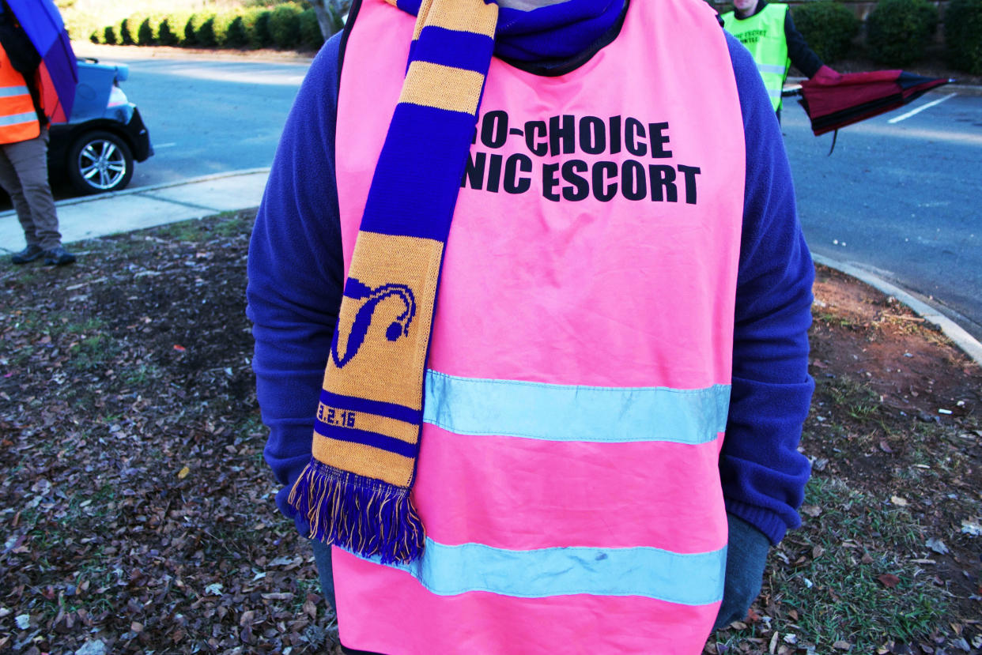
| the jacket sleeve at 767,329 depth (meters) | 1.09 |
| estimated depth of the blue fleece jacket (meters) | 1.11 |
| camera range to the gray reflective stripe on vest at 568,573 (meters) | 1.06 |
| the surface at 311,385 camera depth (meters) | 1.12 |
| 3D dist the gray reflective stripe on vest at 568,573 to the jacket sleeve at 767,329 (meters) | 0.33 |
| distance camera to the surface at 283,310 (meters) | 1.11 |
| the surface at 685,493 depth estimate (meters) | 1.05 |
